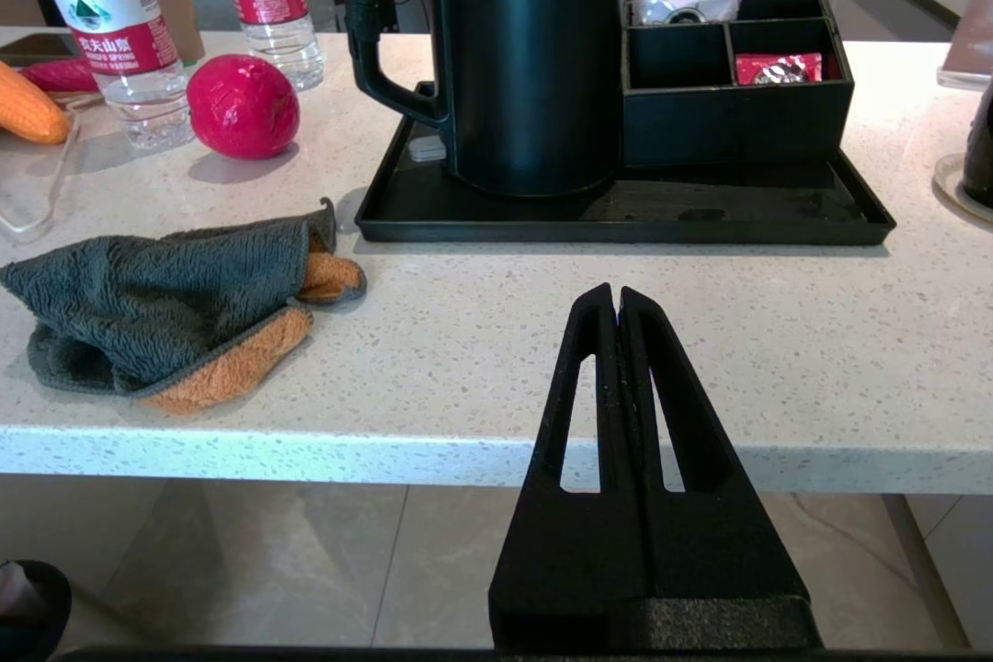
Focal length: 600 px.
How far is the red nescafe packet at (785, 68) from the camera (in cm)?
45.3
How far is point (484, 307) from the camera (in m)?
0.363
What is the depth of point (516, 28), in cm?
36.4
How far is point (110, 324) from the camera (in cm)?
29.6
